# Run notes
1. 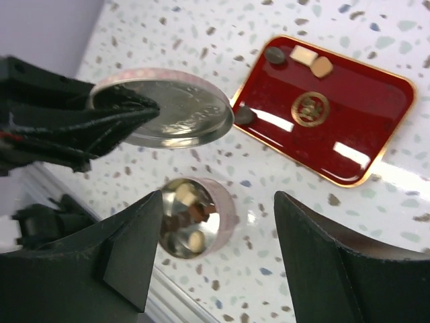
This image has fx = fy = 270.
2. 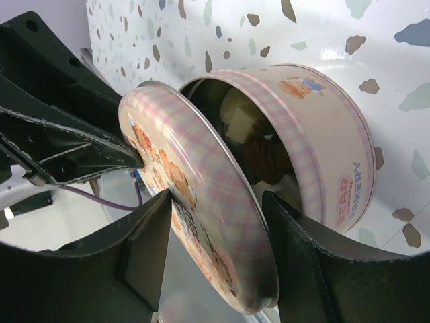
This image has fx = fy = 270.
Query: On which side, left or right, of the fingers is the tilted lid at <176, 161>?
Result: Left.
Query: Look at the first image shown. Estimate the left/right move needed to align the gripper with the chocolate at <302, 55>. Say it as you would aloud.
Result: Right: one hundred twenty-nine millimetres.
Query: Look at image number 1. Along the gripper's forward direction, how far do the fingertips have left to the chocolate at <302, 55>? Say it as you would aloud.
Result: Three hundred thirteen millimetres.
